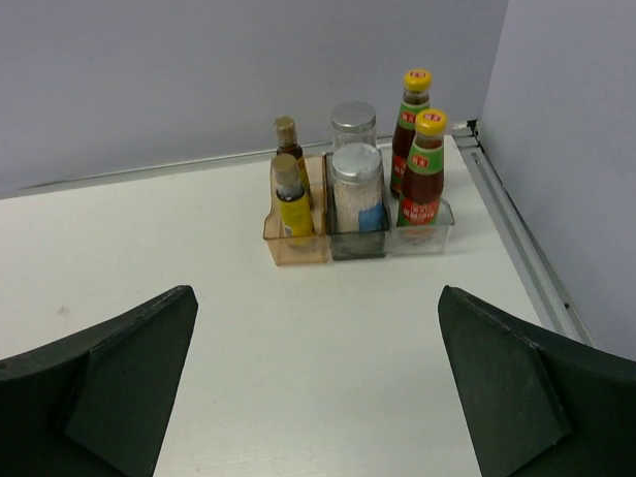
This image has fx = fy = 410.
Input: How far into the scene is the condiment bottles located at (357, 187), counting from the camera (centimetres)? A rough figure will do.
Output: 46cm
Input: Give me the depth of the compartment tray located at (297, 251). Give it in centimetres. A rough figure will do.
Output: 53cm
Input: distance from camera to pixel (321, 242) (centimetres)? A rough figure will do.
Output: 52cm
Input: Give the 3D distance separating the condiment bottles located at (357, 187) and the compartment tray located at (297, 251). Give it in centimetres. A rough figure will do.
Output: 12cm
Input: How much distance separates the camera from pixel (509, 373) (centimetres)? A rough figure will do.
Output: 9cm
